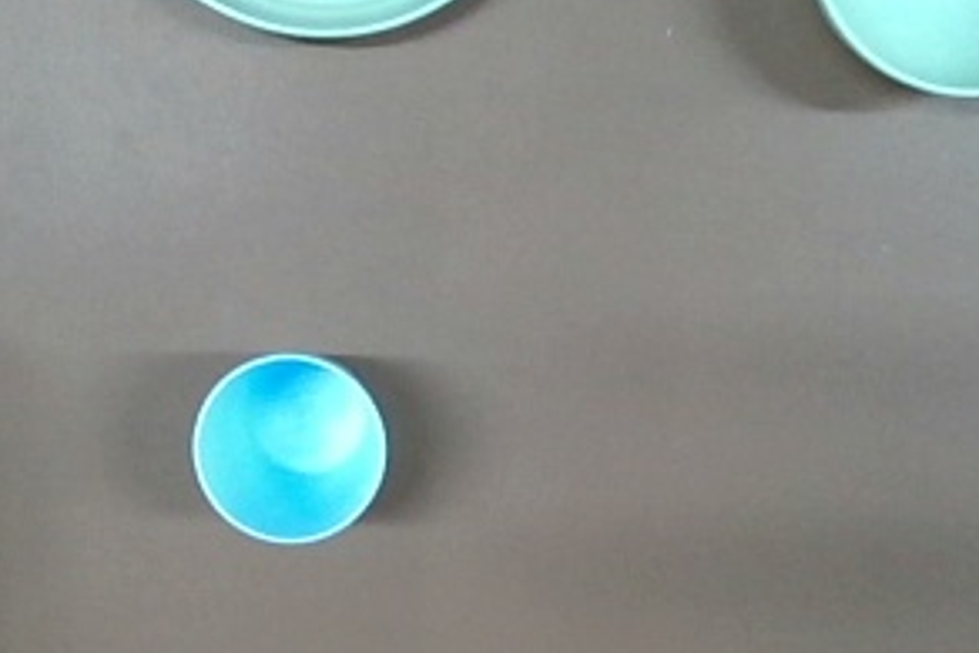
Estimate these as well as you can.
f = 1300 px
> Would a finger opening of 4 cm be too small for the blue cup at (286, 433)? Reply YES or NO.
YES.
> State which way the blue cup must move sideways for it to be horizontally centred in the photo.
Right.
